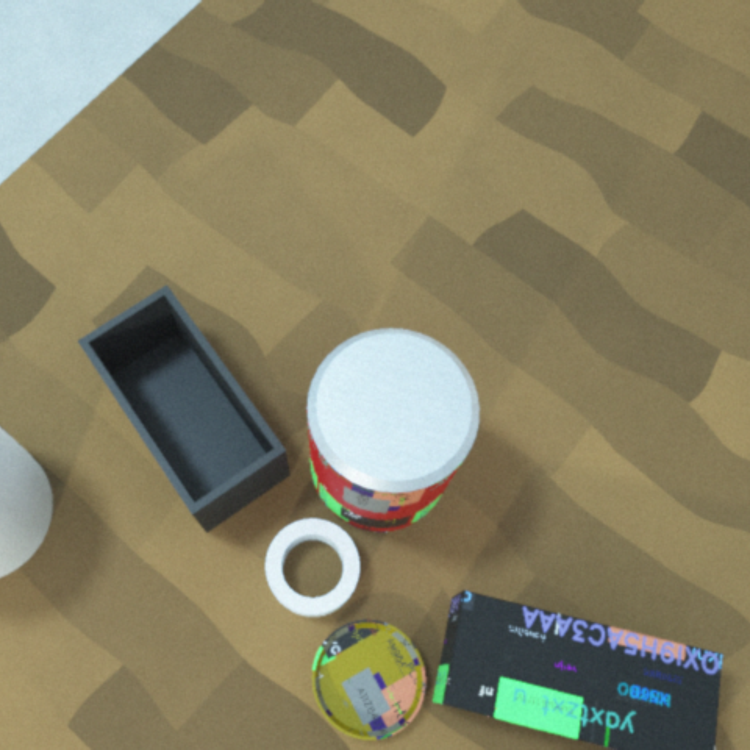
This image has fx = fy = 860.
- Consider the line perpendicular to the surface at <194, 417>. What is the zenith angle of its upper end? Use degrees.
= 0
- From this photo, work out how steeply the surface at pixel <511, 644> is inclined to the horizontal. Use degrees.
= 0
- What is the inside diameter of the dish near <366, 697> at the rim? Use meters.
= 0.05
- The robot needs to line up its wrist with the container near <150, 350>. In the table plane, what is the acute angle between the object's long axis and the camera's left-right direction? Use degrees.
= 53
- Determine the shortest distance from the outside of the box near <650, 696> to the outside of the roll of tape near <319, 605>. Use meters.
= 0.05
